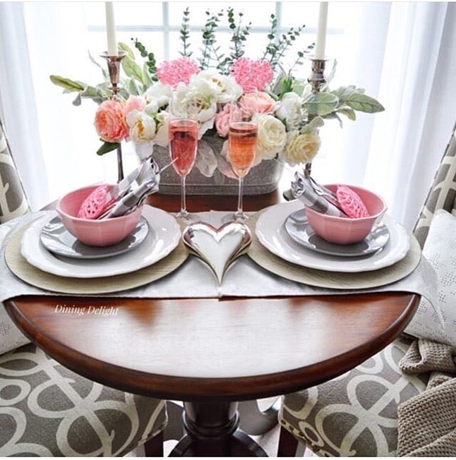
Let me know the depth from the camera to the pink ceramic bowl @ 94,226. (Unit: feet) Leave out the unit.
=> 5.1
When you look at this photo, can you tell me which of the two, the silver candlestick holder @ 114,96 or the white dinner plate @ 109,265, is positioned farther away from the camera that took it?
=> silver candlestick holder
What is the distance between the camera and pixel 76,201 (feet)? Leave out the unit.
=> 5.6
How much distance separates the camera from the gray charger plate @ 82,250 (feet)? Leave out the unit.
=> 5.2
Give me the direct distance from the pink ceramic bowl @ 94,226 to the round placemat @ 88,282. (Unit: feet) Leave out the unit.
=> 0.4
